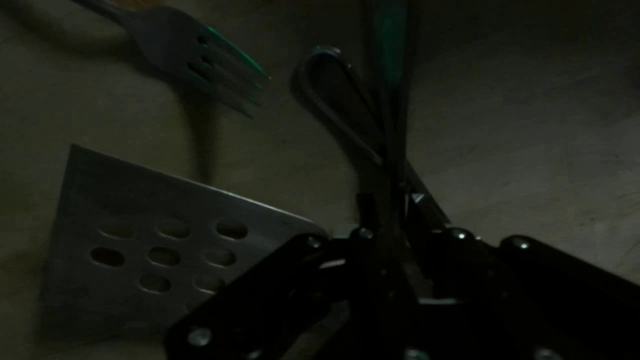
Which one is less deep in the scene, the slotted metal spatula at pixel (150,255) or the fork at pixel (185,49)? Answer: The fork
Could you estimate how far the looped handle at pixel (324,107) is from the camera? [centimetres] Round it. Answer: Roughly 17 cm
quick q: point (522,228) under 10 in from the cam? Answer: Yep
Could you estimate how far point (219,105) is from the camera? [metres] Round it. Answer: Roughly 0.17 m
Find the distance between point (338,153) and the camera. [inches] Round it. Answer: Roughly 7 in
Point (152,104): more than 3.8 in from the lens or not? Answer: Yep
